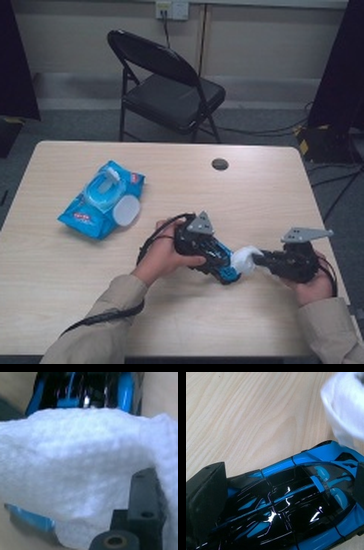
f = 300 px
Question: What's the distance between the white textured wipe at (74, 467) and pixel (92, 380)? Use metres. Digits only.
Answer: 0.087

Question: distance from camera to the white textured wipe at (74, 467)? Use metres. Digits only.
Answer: 0.093

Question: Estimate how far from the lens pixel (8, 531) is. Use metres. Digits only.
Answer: 0.168

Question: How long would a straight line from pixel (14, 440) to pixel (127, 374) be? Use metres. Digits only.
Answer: 0.099

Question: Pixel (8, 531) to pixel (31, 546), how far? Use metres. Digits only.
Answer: 0.017

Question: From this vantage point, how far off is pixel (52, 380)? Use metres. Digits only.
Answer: 0.181

